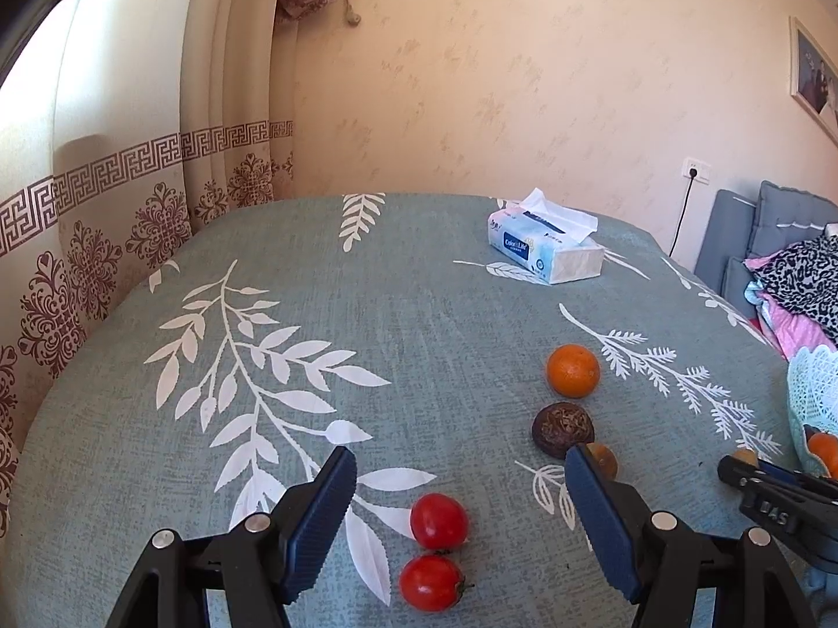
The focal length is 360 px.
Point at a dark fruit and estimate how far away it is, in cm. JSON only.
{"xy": [562, 425], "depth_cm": 20.7}
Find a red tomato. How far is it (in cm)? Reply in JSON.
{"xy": [430, 579], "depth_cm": 12.8}
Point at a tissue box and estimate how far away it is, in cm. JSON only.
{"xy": [520, 234], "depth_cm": 39.6}
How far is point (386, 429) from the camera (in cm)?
21.5
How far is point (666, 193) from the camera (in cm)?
119.0
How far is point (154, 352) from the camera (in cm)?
21.9
